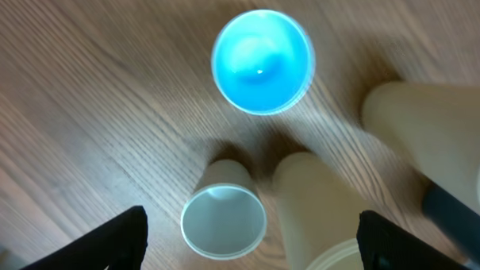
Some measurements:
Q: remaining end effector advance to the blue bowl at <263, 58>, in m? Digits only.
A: 0.207
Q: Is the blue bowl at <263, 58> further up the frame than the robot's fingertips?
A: yes
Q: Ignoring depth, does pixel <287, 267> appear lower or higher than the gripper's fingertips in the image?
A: lower
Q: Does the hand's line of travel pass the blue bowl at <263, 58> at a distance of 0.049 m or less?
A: yes
